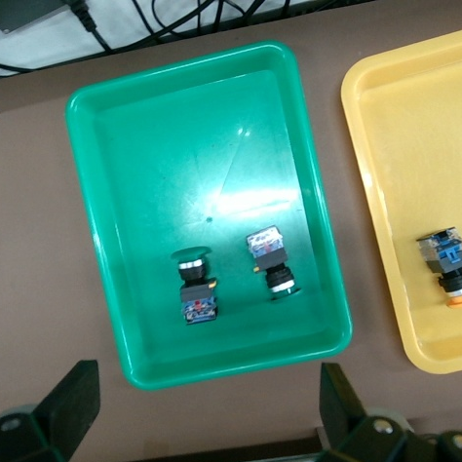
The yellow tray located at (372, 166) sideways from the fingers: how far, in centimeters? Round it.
15 cm to the right
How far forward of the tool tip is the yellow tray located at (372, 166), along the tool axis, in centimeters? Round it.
23 cm
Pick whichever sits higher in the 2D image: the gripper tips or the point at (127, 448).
the gripper tips
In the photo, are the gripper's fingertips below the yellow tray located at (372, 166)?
yes
